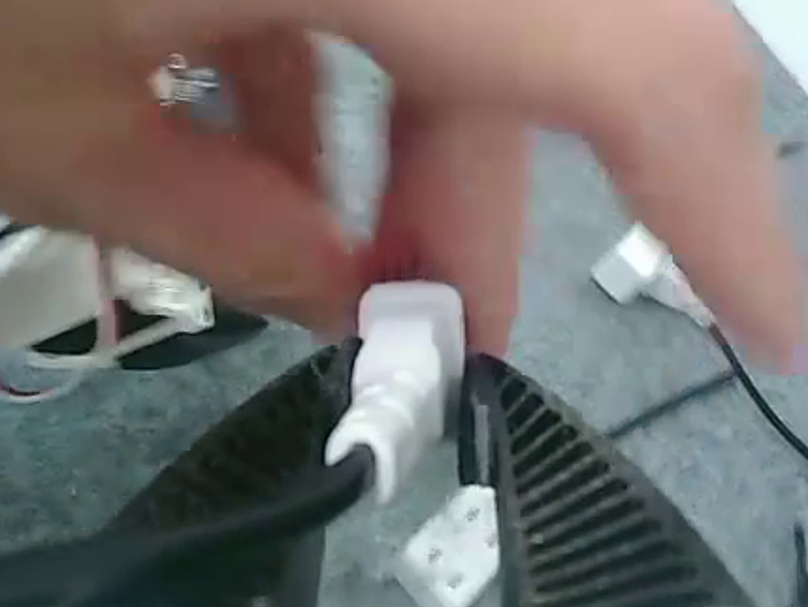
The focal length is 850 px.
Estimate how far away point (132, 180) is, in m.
0.101
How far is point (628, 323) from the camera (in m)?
0.399
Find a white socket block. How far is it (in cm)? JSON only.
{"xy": [447, 564], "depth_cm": 31.9}
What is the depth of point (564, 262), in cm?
40.5
